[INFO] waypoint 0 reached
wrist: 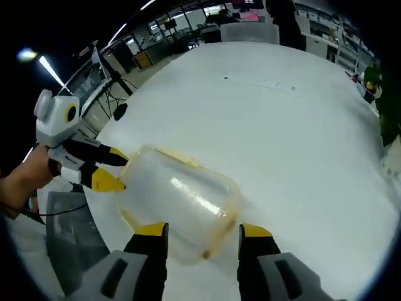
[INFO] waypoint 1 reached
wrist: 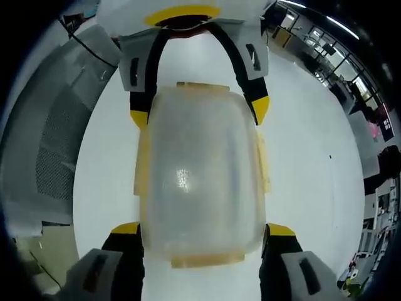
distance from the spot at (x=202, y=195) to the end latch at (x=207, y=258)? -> 68 millimeters
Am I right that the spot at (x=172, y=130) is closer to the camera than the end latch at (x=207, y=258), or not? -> no
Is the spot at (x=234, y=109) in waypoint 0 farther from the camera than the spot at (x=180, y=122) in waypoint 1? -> yes
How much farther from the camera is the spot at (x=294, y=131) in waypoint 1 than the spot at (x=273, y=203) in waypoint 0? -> 68 millimeters
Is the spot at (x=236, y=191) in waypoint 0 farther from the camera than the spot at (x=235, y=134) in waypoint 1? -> yes
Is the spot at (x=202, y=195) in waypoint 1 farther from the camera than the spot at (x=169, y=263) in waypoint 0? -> no
